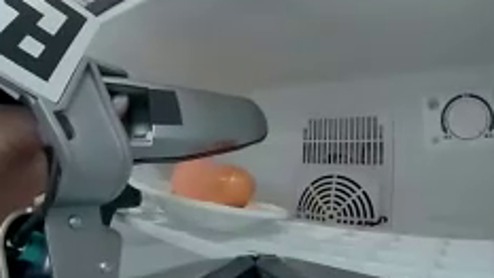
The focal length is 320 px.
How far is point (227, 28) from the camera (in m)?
0.234
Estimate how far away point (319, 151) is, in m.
0.328
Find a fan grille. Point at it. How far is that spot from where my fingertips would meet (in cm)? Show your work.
Where the fingertips would meet: at (236, 251), depth: about 10.7 cm
Fan grille: at (333, 200), depth: about 29.5 cm
Forward = object depth - fingertip depth = 29.5 - 10.7 = 18.8 cm
Right of the fingertips: about 8.1 cm
Down from the fingertips: about 4.2 cm
Straight-line distance = sqrt(forward^2 + right^2 + down^2) = sqrt(18.8^2 + 8.1^2 + 4.2^2) = 20.9 cm
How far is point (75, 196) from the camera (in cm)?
11.0
